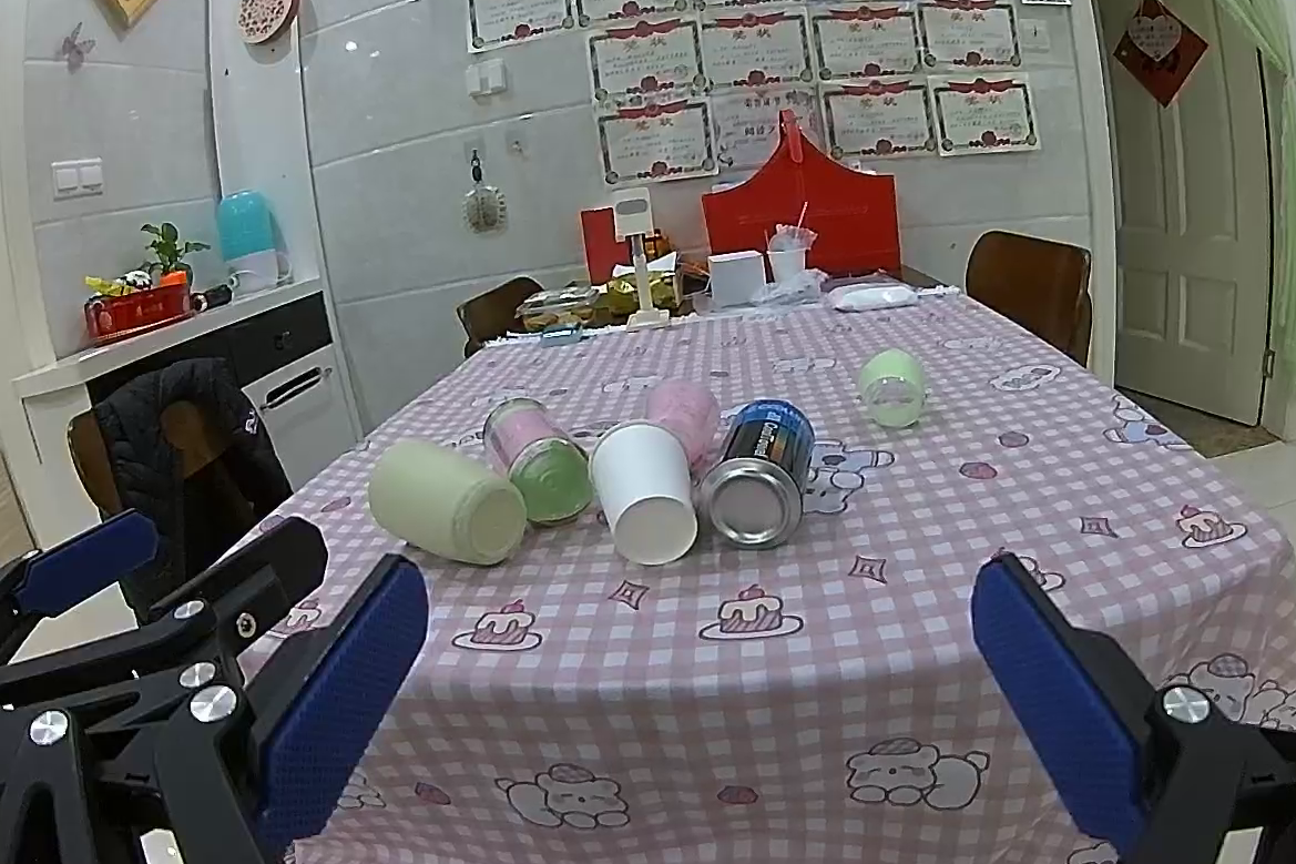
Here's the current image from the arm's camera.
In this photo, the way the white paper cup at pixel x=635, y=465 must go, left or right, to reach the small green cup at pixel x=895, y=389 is right.
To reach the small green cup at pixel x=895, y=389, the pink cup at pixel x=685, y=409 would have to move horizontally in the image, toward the right.
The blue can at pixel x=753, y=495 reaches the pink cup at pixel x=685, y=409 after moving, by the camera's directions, 4 centimeters to the left, 4 centimeters up and 15 centimeters forward.
